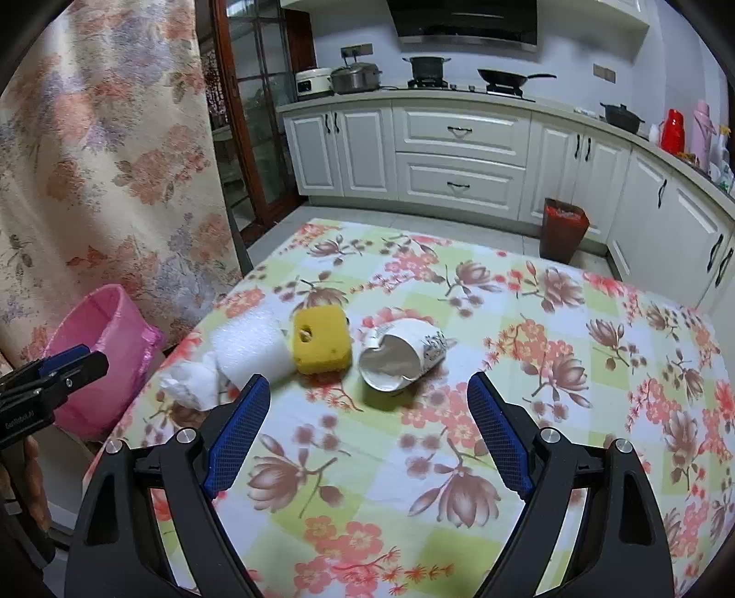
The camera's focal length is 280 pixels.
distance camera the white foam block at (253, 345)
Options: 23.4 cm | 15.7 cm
23.4 cm
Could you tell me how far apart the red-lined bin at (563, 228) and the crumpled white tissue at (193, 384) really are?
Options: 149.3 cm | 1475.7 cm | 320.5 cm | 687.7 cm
149.3 cm
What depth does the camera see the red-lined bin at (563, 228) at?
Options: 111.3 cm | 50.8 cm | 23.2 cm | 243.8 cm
111.3 cm
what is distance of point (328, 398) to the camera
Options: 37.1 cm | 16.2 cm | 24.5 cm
24.5 cm
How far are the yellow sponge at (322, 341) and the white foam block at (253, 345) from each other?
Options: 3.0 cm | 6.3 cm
6.3 cm
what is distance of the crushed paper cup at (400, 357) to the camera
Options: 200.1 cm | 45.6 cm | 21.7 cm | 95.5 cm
21.7 cm
